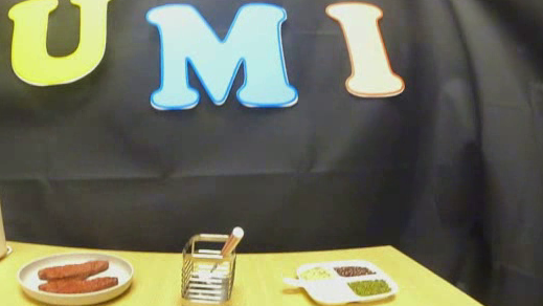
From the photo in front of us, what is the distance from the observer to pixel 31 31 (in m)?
0.684

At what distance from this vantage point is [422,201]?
0.752 metres

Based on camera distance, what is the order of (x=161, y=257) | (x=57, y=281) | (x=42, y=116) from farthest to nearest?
(x=42, y=116), (x=161, y=257), (x=57, y=281)

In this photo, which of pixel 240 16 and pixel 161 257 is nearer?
pixel 161 257

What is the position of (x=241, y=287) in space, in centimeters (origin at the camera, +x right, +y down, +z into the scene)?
(-3.5, 23.3, 49.0)

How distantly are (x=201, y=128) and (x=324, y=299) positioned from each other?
0.461 metres

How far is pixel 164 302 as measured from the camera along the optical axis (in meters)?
0.412

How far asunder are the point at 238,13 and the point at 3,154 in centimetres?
71.0

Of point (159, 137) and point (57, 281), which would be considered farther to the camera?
point (159, 137)

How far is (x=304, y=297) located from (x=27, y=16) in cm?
98.3

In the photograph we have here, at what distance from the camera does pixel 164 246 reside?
700 millimetres

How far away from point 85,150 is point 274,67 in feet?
1.563

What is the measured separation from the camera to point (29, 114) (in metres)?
0.678

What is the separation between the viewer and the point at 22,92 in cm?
67.7

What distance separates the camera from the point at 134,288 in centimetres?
44.8

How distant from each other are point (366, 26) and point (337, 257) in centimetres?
58.9

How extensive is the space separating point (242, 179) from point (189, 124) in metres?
0.174

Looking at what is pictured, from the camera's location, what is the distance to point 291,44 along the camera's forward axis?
74.2 cm

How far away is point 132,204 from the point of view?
0.696 m

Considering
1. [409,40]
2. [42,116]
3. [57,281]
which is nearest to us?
[57,281]

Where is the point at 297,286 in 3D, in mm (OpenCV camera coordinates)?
(53, 226, 491)

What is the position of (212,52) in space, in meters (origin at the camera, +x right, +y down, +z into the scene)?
(-0.114, -0.251, 0.719)
